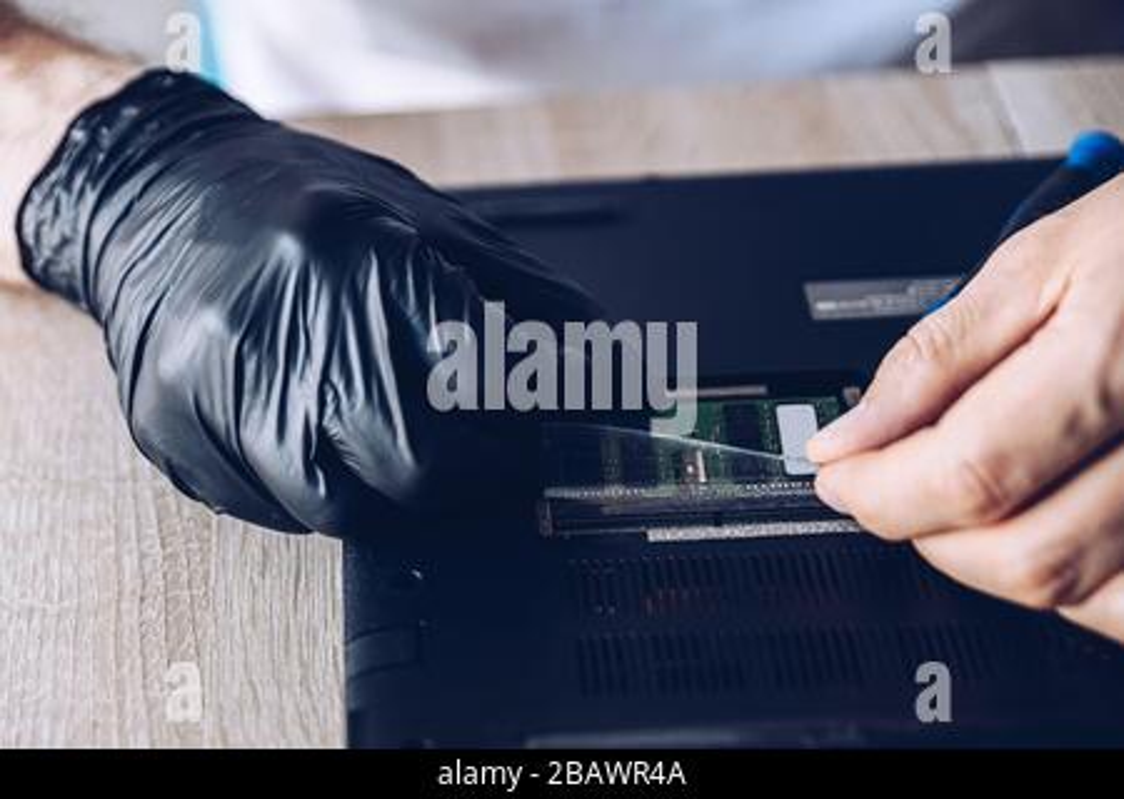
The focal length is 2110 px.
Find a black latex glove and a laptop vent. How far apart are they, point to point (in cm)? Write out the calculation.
Black latex glove: at (278, 308), depth ≈ 47.2 cm
Laptop vent: at (773, 657), depth ≈ 46.9 cm
Offset across the image ≈ 13.5 cm
Depth offset = 47.2 - 46.9 = 0.3 cm
Total distance = √(offset across the image² + depth offset²) = √(13.5² + 0.3²) = 13.5 cm
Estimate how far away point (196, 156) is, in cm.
52.5
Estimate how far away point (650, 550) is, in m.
0.488
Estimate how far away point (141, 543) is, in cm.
52.4
